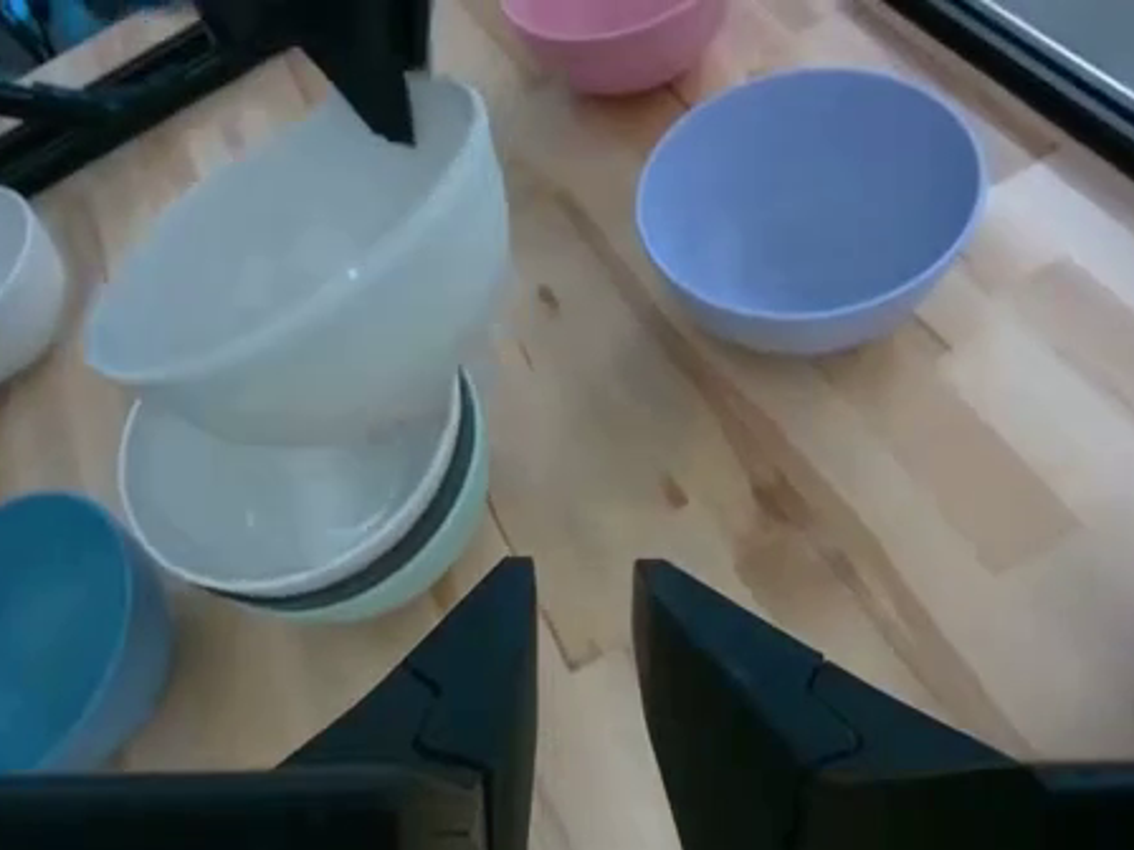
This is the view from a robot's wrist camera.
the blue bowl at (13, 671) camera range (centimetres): 43.1
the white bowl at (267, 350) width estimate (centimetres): 12.5
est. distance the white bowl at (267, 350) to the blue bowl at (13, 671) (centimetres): 32.3
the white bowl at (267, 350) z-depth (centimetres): 22.2
